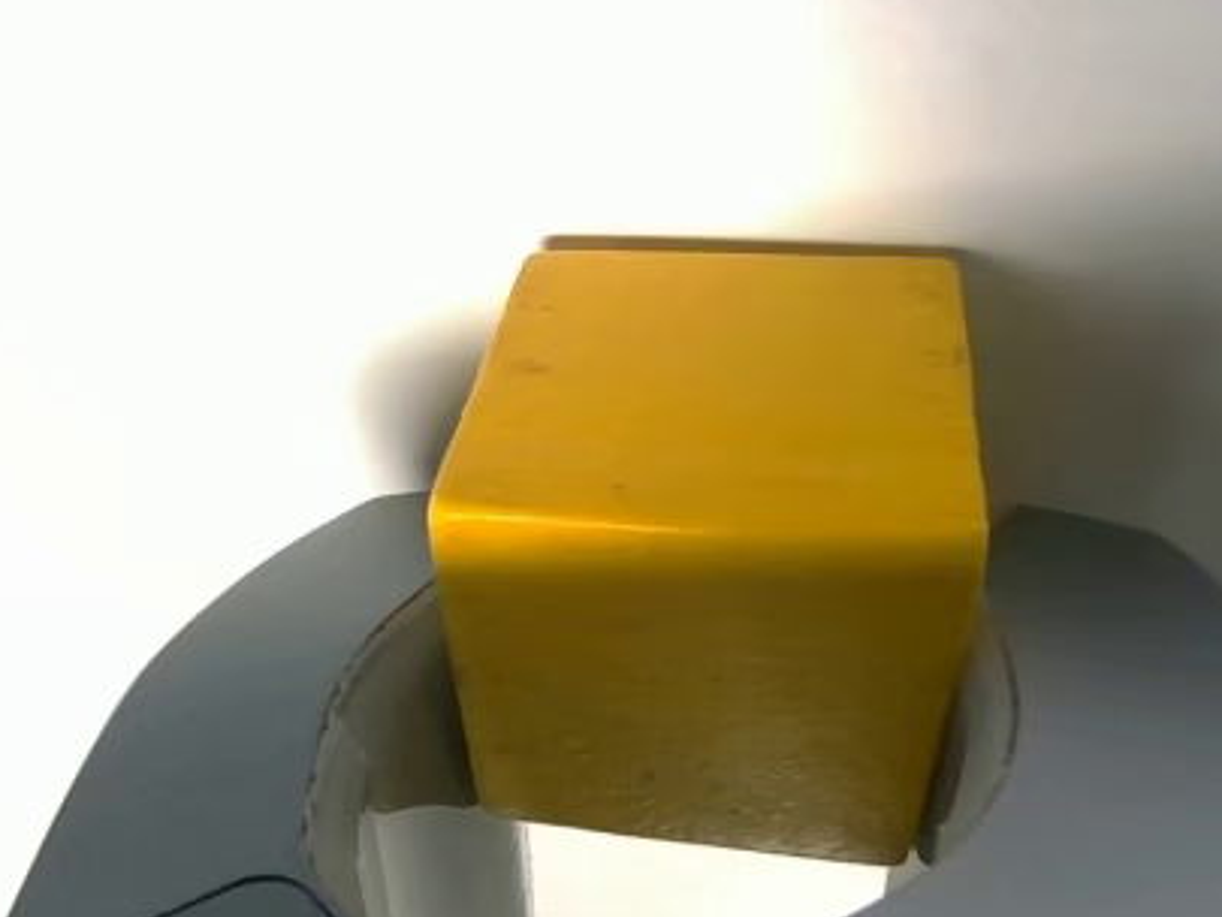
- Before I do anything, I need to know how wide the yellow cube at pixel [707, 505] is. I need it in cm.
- Best guess: 3.9 centimeters.
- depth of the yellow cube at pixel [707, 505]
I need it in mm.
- About 86 millimeters.
